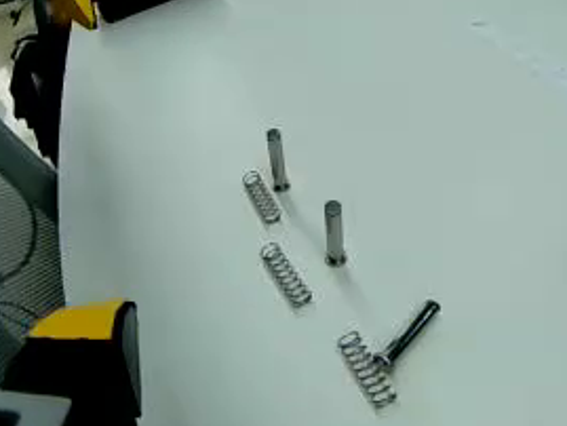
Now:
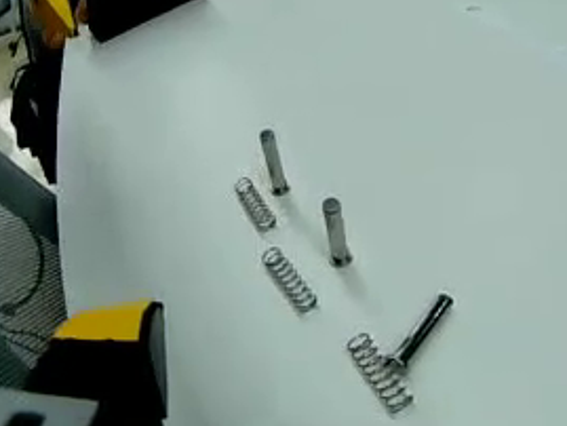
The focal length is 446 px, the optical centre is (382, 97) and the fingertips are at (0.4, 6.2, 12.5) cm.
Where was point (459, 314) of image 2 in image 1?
[445, 320]
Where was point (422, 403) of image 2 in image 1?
[406, 402]
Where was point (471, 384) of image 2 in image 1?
[453, 387]
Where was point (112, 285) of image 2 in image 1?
[108, 271]
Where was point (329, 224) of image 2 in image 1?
[329, 225]
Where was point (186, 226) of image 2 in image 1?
[186, 217]
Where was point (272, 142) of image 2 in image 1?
[278, 141]
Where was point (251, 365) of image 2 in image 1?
[245, 356]
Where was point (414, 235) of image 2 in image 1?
[407, 240]
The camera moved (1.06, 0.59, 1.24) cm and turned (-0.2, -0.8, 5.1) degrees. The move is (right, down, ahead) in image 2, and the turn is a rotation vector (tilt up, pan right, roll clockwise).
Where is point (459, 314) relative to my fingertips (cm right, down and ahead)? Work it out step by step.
Match in image 1: (445, 320)
Lens distortion: too large to triangulate
Depth by eye: about 25.7 cm
Right of the camera: about 4.9 cm
Down from the camera: about 13.8 cm
From the fingertips = (right, down, depth) - fingertips = (4.9, 13.8, 25.7) - (0.4, 6.2, 12.5) = (4.5, 7.6, 13.2) cm
Would the fingertips close on that exact spot? no
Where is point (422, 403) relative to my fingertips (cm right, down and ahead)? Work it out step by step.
Match in image 1: (406, 402)
Lens distortion: too large to triangulate
Depth by eye: about 20.8 cm
Right of the camera: about 2.3 cm
Down from the camera: about 17.3 cm
From the fingertips = (right, down, depth) - fingertips = (2.3, 17.3, 20.8) - (0.4, 6.2, 12.5) = (1.9, 11.1, 8.3) cm
Would the fingertips close on that exact spot? no
